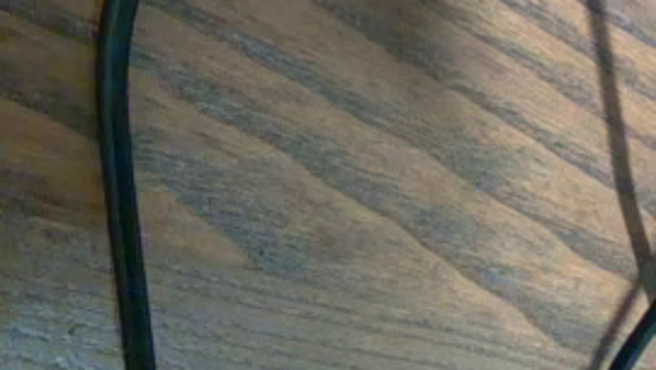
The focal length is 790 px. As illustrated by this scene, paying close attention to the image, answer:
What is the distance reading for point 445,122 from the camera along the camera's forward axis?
0.152 m

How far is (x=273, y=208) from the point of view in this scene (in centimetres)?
14.0

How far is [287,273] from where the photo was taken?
143 mm

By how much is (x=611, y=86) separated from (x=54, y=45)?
0.367 feet

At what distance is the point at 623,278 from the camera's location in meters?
0.180

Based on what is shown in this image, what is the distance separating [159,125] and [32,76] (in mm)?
19

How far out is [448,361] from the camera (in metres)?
0.162

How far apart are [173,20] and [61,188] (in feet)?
0.102

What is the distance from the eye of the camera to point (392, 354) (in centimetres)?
15.6

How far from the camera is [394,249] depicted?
0.152 m

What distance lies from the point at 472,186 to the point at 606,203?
0.038m

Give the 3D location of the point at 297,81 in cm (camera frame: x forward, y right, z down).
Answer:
(13.8, -0.5, -1.7)

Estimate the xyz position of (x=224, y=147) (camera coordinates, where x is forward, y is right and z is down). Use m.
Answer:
(0.135, -0.017, -0.006)

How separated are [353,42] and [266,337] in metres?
0.055

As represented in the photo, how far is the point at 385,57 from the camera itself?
0.144 metres

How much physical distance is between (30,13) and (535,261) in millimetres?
108

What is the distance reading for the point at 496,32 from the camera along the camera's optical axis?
0.154 metres

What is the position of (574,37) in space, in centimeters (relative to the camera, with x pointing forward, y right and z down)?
(16.2, 5.2, -3.1)
